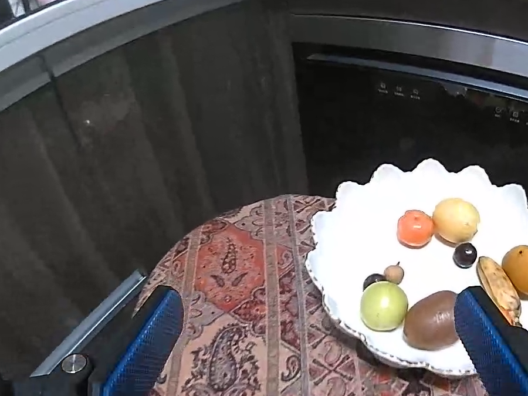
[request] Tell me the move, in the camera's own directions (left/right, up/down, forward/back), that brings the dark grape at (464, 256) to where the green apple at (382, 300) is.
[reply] Left: 0.110 meters; down: 0.028 meters; back: 0.064 meters.
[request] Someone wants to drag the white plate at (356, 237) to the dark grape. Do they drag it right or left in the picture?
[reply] Right.
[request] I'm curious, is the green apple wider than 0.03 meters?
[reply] Yes.
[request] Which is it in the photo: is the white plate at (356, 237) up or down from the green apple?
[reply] Up.
